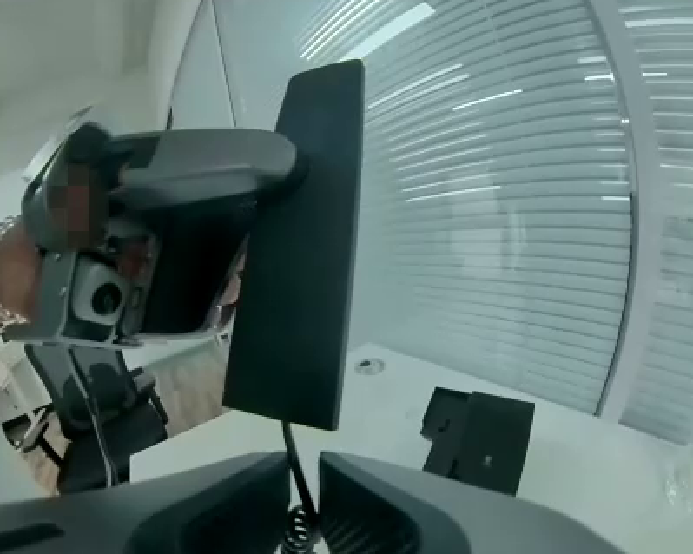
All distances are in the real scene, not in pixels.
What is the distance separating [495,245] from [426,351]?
10.96 inches

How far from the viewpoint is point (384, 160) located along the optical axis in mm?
549

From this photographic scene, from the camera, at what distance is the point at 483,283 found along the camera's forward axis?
45.8 centimetres

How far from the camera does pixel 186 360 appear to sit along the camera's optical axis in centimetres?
218.9

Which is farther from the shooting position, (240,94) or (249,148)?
(240,94)

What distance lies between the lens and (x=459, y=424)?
255 millimetres

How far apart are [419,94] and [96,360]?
1492mm

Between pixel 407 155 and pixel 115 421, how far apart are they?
1.494 meters

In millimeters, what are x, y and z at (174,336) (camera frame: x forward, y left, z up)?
(131, 100, -32)

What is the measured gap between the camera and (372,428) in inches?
14.51

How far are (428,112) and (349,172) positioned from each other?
0.455 meters

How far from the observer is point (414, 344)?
600 mm

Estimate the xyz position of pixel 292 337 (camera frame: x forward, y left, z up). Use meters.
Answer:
(0.095, 0.020, -0.023)

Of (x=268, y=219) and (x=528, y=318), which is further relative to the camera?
(x=528, y=318)

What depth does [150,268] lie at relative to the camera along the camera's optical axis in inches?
5.15

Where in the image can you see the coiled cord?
[306, 551]

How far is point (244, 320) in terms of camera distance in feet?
0.336

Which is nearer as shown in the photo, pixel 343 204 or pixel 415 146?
pixel 343 204
